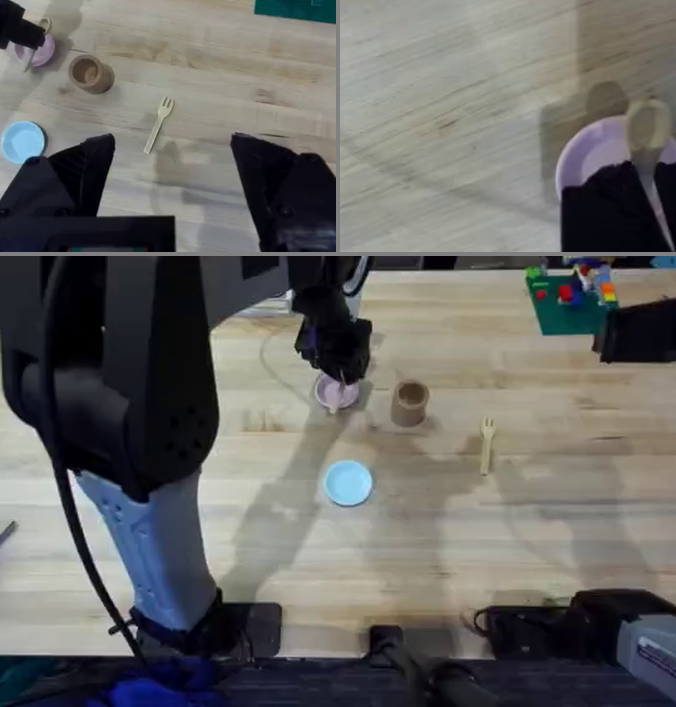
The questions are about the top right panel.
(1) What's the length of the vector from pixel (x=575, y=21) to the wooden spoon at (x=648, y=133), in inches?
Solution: about 2.9 inches
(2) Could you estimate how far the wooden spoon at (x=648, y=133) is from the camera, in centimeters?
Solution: about 18.8 centimeters
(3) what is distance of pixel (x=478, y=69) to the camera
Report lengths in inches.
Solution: about 8.2 inches
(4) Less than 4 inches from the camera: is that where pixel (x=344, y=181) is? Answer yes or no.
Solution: no
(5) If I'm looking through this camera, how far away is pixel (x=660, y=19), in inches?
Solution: about 7.6 inches
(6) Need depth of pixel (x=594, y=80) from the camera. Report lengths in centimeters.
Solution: about 20.6 centimeters
